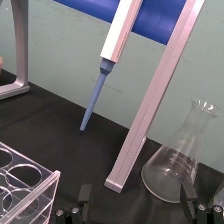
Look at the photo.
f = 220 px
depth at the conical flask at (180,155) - 0.29 metres.
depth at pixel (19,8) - 0.39 metres.
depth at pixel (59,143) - 0.37 metres.
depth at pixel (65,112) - 0.46 metres.
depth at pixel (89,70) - 0.76 metres.
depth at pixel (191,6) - 0.26 metres.
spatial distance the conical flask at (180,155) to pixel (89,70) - 0.53 metres.
